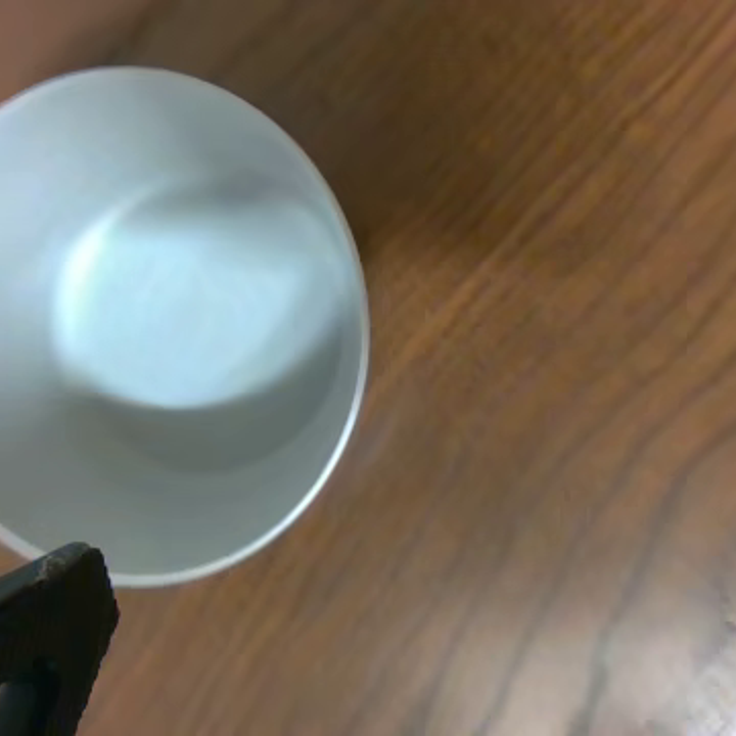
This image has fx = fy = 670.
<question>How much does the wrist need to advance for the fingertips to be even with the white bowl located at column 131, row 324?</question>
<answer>0.115 m</answer>
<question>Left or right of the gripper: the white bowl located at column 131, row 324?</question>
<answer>left</answer>
